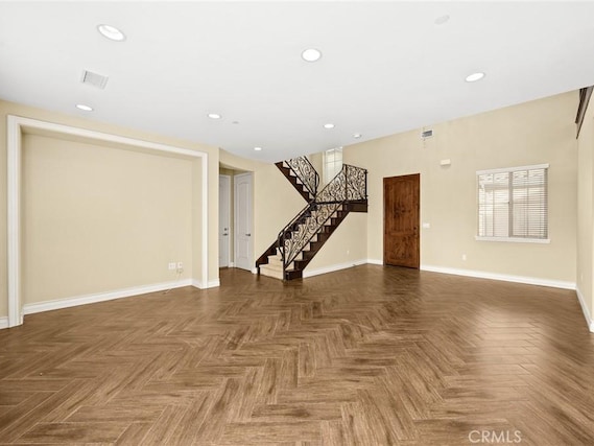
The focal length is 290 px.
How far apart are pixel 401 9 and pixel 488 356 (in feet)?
10.2

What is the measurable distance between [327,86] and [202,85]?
132 cm

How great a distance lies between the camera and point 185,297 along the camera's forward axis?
5.02 m

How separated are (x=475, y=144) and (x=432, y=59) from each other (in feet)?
16.1

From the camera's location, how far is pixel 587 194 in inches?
142

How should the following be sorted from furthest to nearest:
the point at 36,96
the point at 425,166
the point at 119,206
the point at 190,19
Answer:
the point at 425,166, the point at 119,206, the point at 36,96, the point at 190,19

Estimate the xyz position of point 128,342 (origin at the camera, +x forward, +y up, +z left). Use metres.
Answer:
(3.27, -1.32, 1.86)

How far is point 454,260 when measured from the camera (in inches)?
266

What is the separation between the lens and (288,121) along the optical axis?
13.6 feet

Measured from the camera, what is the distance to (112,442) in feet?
5.92

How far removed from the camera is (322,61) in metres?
2.54

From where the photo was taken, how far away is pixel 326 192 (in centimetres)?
876

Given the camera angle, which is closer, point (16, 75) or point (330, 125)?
point (16, 75)

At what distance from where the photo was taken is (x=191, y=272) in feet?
19.4

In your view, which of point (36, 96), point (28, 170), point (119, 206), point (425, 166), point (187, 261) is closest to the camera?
point (36, 96)

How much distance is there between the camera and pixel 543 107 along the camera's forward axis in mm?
5460

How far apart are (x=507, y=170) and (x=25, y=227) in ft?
27.9

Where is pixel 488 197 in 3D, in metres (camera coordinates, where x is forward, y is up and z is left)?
(6.23, 0.56, -4.30)

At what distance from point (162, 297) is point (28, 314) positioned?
1662 mm

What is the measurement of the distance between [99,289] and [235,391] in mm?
3686

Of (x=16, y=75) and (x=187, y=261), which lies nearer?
(x=16, y=75)

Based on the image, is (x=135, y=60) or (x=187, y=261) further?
(x=187, y=261)

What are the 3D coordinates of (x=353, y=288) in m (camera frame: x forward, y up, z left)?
(5.48, -1.27, -1.10)
